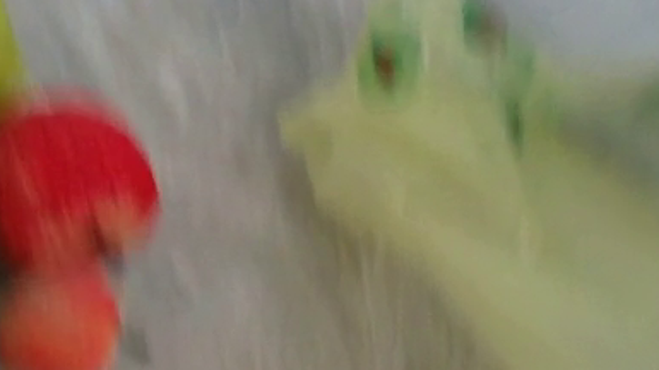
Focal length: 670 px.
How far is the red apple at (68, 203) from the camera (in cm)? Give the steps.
Physical span ~ 5.9 cm
Endpoints: (51, 102), (79, 264)
Span in the image = sqrt((79 - 51)**2 + (264 - 102)**2) = 164 px
Distance from the camera = focal length * physical span / span in the image = 670 * 5.9 / 164 = 24.1 cm
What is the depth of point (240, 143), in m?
0.38
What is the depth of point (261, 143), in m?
0.39
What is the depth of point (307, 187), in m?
0.40
